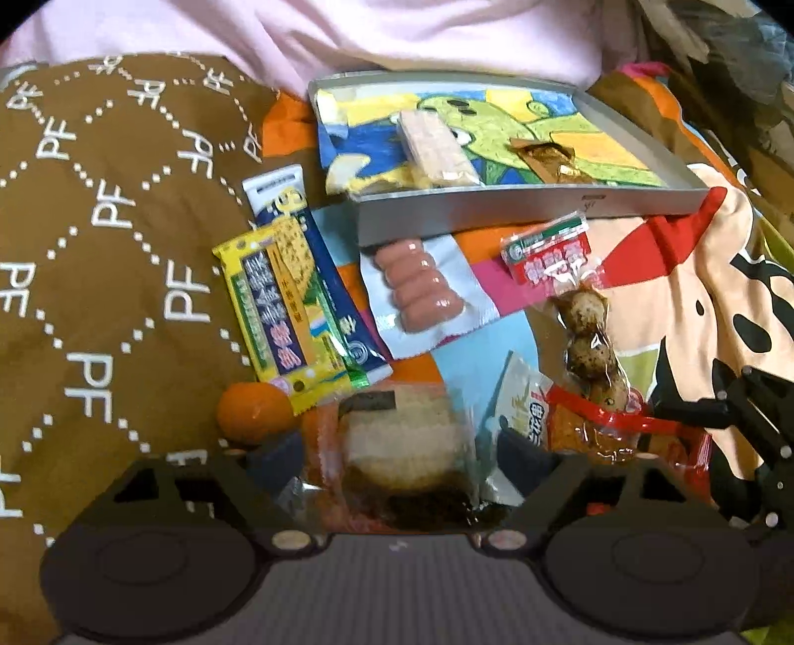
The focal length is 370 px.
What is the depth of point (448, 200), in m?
0.194
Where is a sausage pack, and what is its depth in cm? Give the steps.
Position in the image: (422, 292)
Edges: (372, 312), (470, 267)
Size in the image = sqrt((470 - 372)^2 + (312 - 267)^2) = 108 px
True size: about 6.4 cm
Depth = focal length * true size / size in the image = 370 * 6.4 / 108 = 21.9 cm
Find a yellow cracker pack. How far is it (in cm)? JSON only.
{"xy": [278, 303], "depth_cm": 18.8}
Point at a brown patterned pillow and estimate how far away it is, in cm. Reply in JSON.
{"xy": [99, 237], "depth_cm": 14.3}
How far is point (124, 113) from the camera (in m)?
0.153
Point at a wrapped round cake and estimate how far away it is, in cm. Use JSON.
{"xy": [401, 447], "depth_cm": 14.6}
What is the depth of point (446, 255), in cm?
21.8
